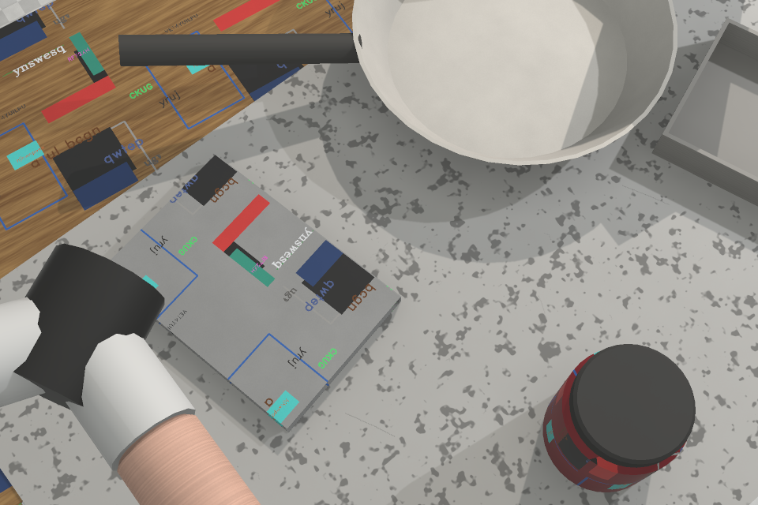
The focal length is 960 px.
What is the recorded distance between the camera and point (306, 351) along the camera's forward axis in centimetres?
64.9

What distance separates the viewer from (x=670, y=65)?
0.697 meters

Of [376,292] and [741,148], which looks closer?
[376,292]

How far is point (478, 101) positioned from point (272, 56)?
0.159 metres

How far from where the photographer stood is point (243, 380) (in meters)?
0.641

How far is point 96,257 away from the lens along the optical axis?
1.573 feet

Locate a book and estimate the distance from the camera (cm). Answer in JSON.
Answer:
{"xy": [257, 290], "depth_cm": 66.5}

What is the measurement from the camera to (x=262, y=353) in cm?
64.9

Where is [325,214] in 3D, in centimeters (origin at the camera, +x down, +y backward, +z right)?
(-2.8, -70.0, -3.9)

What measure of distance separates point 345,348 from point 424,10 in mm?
286

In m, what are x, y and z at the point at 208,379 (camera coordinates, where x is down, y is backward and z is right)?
(0.086, -0.653, -0.115)

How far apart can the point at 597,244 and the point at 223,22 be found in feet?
1.111

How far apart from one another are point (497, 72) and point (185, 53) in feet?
0.775

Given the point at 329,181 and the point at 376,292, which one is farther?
the point at 329,181

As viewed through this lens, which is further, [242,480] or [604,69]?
[604,69]

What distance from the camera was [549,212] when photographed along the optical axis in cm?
70.2

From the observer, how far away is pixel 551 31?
2.480 feet

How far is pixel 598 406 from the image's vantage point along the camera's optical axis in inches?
21.70
